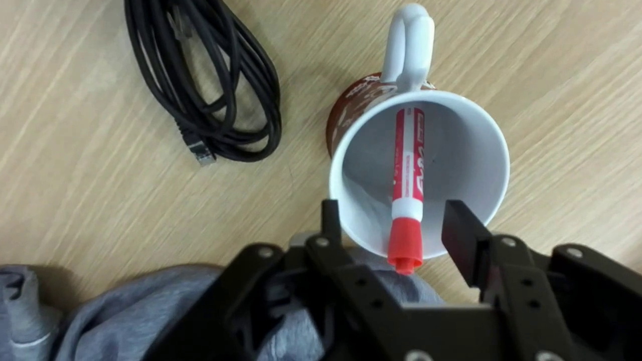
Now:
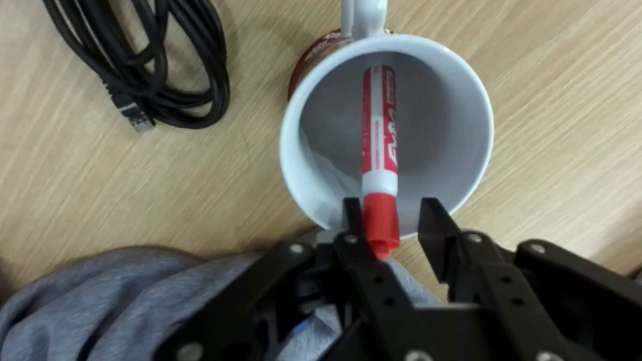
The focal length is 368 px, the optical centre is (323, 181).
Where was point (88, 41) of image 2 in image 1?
[169, 91]
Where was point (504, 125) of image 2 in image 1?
[522, 158]
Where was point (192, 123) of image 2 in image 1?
[247, 157]
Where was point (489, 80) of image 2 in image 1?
[507, 119]
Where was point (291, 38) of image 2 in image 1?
[336, 83]
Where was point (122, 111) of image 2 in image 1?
[190, 148]
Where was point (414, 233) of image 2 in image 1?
[441, 252]
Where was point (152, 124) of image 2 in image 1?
[214, 158]
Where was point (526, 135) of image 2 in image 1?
[542, 167]
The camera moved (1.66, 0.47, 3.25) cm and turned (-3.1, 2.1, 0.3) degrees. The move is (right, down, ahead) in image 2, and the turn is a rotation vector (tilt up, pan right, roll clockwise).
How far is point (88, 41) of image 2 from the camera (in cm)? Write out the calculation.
Same point in image 1: (169, 91)
Lens distortion: small
Corrected for the turn = (169, 91) rotated by (3.1, -2.1, -0.3) degrees = (150, 69)
Disparity in x = 150 - 88 = 62 px
Pixels from centre = 150 - 323 = -173 px
Depth = (focal length · move right - pixels from centre · move ahead) / disparity = (368 · 1.66 - (-173) · 3.25) / 62 = (610.88 - (-562.25)) / 62 = 1173.13 / 62 = 18.9 cm
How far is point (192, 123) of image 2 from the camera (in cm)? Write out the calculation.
Same point in image 1: (247, 157)
Lens distortion: small
Corrected for the turn = (247, 157) rotated by (3.1, -2.1, -0.3) degrees = (232, 137)
Disparity in x = 232 - 192 = 40 px
Pixels from centre = 232 - 323 = -91 px
Depth = (focal length · move right - pixels from centre · move ahead) / disparity = (368 · 1.66 - (-91) · 3.25) / 40 = (610.88 - (-295.75)) / 40 = 906.63 / 40 = 22.7 cm
